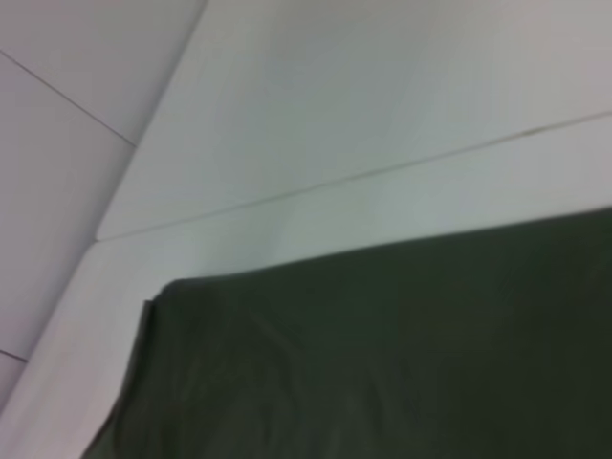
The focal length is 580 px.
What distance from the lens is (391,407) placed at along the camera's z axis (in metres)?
0.368

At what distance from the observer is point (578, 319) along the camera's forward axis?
1.039 ft

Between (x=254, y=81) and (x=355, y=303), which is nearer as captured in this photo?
(x=355, y=303)

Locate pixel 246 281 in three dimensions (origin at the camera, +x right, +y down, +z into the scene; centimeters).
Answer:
(-6.3, 4.7, 55.4)

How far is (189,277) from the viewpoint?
2.090 ft

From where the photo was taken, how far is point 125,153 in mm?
1005

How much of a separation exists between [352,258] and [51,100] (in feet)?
2.234

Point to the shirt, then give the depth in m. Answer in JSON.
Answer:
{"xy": [382, 364], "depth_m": 0.391}

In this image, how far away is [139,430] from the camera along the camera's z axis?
53.5cm

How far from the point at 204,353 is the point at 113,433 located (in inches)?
4.60

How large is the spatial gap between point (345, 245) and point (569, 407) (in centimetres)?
22.7

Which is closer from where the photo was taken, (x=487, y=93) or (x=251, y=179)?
(x=487, y=93)

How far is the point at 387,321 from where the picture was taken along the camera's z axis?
407 millimetres

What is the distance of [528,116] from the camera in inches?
16.55

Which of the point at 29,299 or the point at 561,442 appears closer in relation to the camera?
the point at 561,442

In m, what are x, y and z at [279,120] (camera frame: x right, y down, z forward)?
(-0.038, -0.131, 0.684)

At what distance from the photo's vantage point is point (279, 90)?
72.8cm

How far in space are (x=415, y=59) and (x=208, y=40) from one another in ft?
1.887
